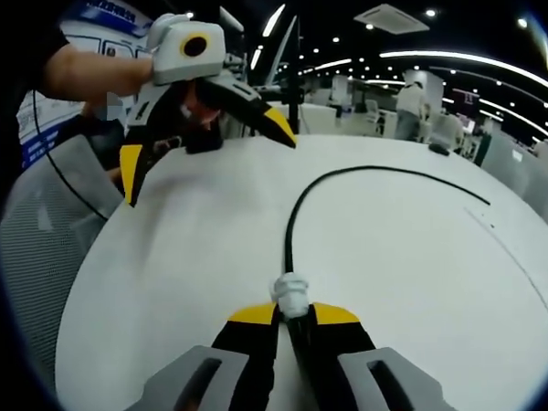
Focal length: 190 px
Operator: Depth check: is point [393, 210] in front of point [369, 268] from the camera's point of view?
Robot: No.
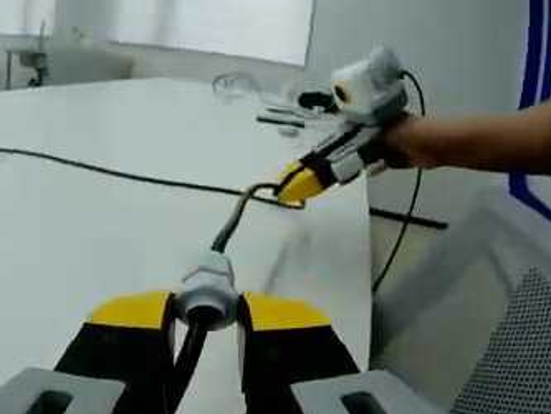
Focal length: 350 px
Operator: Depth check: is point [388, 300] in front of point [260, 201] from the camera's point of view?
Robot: Yes.
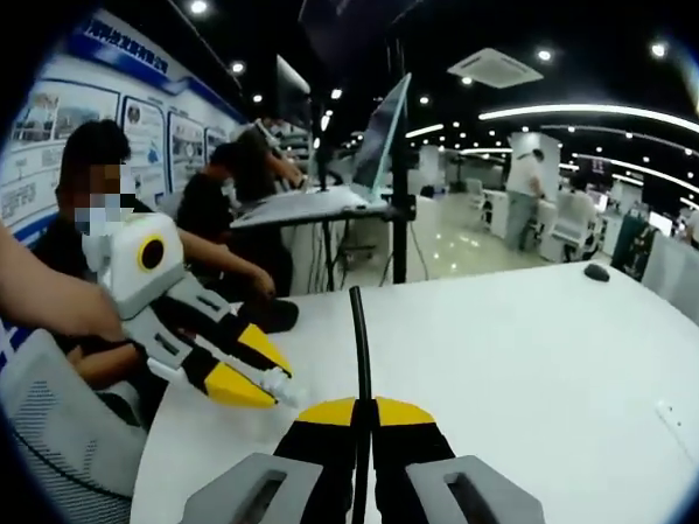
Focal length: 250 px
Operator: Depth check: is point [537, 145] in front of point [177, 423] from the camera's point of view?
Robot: No.
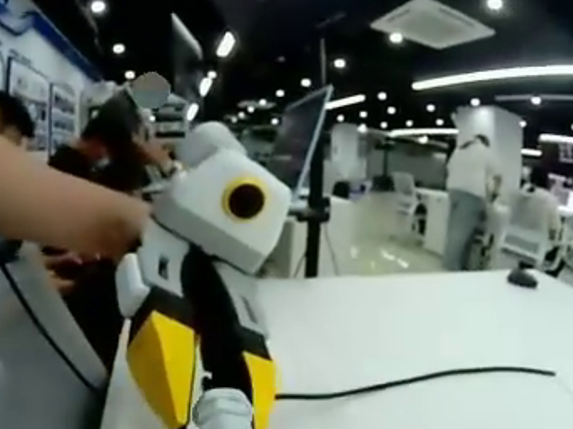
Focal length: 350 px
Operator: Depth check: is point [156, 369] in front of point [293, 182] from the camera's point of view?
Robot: Yes.
